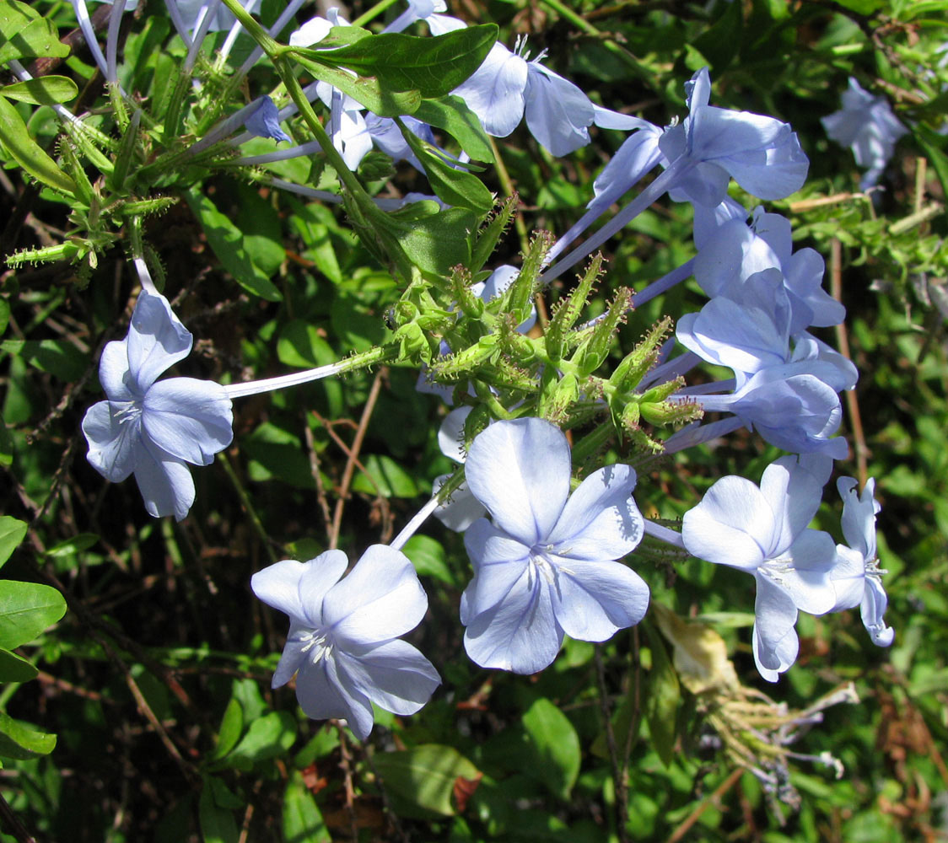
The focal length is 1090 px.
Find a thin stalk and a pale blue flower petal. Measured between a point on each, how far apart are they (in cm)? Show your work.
Thin stalk: at (313, 373), depth ≈ 15.2 cm
Pale blue flower petal: at (520, 475), depth ≈ 14.2 cm
Gap across the image ≈ 3.2 cm
Depth gap = 15.2 − 14.2 = 1.0 cm
Total distance = √(gap across the image² + depth gap²) = √(3.2² + 1.0²) = 3.4 cm
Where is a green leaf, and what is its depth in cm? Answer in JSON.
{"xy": [414, 58], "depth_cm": 14.4}
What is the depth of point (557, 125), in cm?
18.1
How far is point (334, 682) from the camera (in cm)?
15.1
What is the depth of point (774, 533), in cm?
15.1
